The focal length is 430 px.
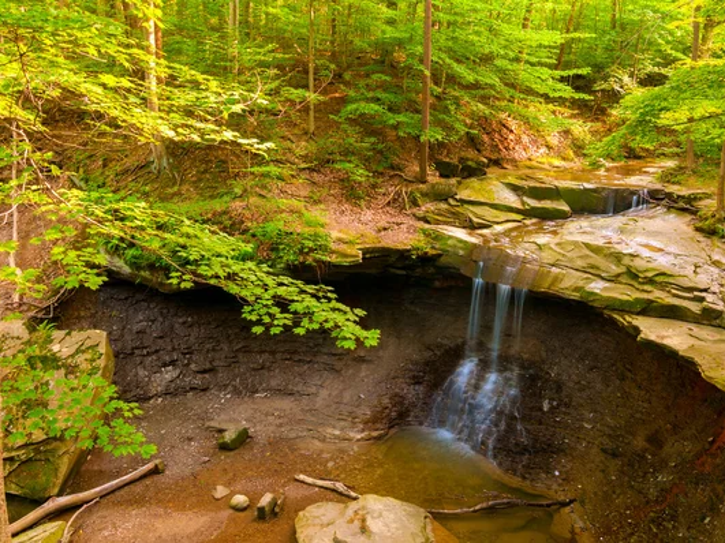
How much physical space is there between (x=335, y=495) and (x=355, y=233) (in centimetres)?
507

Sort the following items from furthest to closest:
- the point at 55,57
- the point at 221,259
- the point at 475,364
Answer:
1. the point at 475,364
2. the point at 221,259
3. the point at 55,57

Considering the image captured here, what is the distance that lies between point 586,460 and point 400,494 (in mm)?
3261

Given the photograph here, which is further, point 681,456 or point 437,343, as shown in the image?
point 437,343

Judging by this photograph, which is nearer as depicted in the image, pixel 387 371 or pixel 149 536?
pixel 149 536

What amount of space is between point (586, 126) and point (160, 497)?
17200 millimetres

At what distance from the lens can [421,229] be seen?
32.0 ft

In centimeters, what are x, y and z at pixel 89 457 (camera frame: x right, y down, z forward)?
(-462, 316, 742)

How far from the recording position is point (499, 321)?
9031mm

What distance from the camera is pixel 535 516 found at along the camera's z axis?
21.1 feet

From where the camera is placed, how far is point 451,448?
26.7 feet

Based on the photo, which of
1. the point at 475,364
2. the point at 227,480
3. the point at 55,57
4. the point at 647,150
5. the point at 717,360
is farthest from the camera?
the point at 647,150

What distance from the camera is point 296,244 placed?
28.2ft

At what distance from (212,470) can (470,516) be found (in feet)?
14.0

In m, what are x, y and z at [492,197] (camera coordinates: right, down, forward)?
(3.42, -1.96, 11.14)

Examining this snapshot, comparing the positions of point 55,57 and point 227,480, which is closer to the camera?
point 55,57

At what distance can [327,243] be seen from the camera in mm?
8592

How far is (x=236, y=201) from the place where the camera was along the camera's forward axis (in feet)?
31.6

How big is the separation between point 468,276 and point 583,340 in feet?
8.37

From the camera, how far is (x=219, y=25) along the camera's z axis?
12.9m

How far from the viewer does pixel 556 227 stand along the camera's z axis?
10.2m

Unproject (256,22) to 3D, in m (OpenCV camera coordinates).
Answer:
(-3.45, -8.11, 14.04)

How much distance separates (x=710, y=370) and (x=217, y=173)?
10.3 metres
